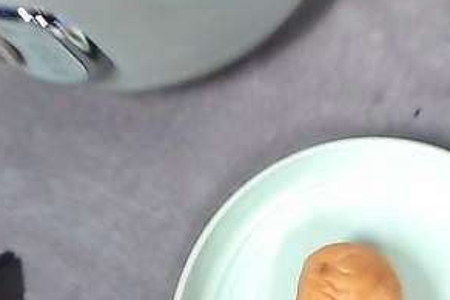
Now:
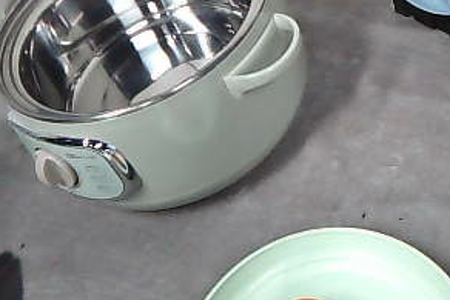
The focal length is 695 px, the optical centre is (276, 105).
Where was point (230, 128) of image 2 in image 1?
out of view
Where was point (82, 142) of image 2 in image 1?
[21, 15]
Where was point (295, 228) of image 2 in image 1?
[323, 130]
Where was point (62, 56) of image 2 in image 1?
out of view
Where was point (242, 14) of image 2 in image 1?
out of view
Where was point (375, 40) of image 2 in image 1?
out of view
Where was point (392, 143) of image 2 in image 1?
out of view
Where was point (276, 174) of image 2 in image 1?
[297, 43]
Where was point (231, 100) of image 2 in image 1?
out of view
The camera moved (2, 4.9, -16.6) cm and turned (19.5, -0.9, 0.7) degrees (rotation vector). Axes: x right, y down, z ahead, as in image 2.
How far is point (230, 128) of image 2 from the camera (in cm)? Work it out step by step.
Match in image 1: out of view, so can't triangulate
Estimated depth ≈ 52.3 cm
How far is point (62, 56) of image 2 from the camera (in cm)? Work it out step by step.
Match in image 1: out of view, so can't triangulate
Estimated depth ≈ 60.3 cm
